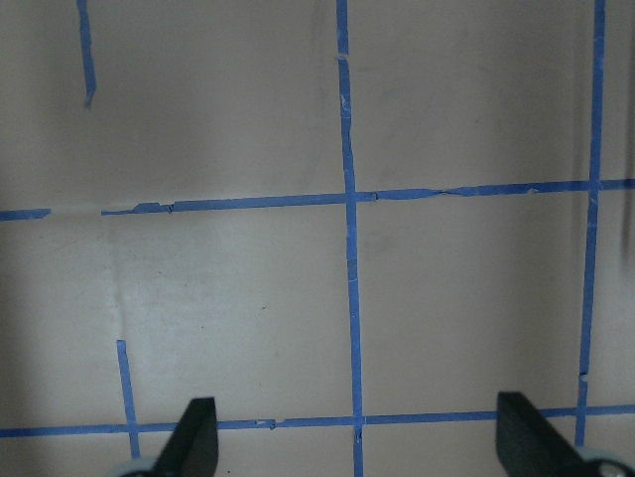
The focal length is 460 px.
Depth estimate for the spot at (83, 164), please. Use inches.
The spot at (83, 164) sits about 18.1 inches away.
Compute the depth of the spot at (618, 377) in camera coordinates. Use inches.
Looks like 19.2 inches.
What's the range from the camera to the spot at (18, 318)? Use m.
0.488 metres, roughly.
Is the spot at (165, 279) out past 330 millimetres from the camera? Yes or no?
Yes
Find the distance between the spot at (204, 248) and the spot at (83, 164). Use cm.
Best guess: 14.5 centimetres.
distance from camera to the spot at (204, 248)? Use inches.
Depth: 18.6 inches.
